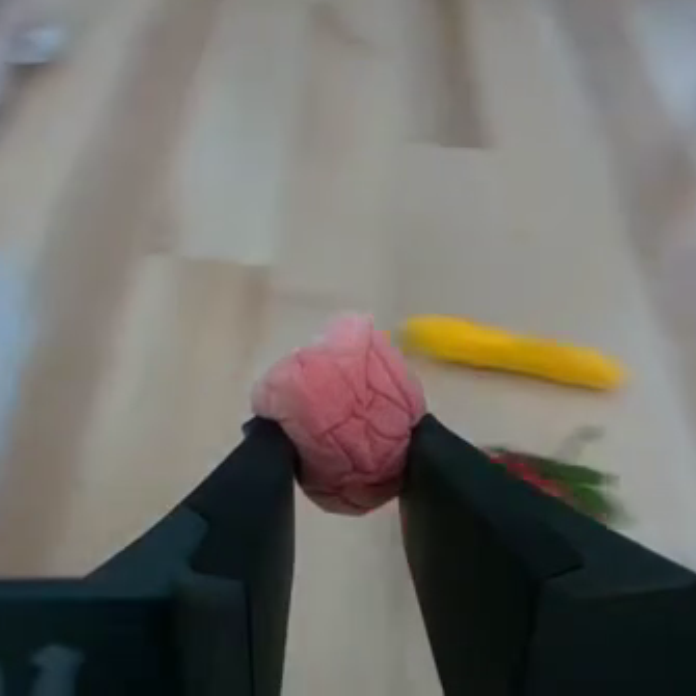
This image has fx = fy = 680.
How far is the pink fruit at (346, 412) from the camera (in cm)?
10.2
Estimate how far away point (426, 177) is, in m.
0.28
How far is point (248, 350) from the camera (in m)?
0.22
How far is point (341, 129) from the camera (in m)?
0.29
